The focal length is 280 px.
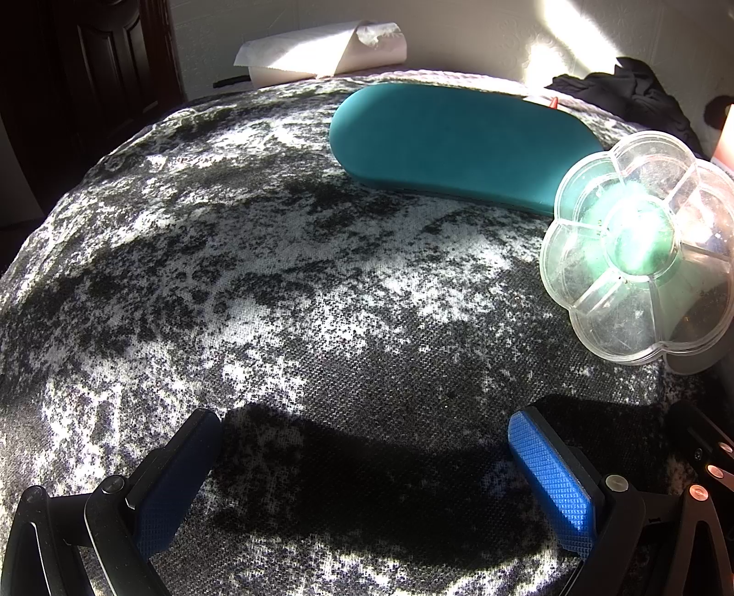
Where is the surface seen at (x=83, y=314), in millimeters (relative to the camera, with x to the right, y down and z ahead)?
(-142, 3, 122)

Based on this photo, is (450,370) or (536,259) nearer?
(450,370)

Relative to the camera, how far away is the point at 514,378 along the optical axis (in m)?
0.108

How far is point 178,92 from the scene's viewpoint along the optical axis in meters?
0.560

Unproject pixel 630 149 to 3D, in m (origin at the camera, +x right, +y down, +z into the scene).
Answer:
(0.105, -0.063, 0.089)

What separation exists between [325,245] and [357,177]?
0.161ft

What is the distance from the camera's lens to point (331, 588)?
0.067 m

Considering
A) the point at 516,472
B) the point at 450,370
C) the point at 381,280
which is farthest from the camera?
the point at 381,280

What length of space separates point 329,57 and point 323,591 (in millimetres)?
498

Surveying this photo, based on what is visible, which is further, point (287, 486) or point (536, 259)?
point (536, 259)

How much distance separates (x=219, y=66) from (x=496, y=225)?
0.703 m

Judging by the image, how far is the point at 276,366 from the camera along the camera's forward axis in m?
0.109

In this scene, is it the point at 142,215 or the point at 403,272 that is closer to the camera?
the point at 403,272

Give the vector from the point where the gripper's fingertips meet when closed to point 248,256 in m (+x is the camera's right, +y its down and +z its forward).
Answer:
(-0.053, -0.058, 0.012)

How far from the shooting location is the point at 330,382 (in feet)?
0.350

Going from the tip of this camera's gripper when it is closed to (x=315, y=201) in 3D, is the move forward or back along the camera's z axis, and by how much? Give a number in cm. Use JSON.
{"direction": "forward", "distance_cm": 3.9}

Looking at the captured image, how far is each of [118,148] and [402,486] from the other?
0.441m

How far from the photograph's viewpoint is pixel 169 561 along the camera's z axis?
0.215 feet

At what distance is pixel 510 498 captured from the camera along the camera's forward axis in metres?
0.082

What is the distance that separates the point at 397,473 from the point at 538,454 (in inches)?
1.61

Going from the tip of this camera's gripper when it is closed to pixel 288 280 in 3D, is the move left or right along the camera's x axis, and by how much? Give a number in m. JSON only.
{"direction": "left", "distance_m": 0.031}

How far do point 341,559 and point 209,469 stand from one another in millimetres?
47

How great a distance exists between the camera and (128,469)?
82 millimetres

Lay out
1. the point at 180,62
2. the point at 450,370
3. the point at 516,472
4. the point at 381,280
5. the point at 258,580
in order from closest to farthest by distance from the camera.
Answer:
1. the point at 258,580
2. the point at 516,472
3. the point at 450,370
4. the point at 381,280
5. the point at 180,62

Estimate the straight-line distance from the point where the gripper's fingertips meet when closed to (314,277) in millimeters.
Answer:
52

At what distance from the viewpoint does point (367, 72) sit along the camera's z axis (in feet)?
1.263

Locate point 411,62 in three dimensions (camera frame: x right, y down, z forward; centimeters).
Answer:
(8.5, -46.1, 49.4)
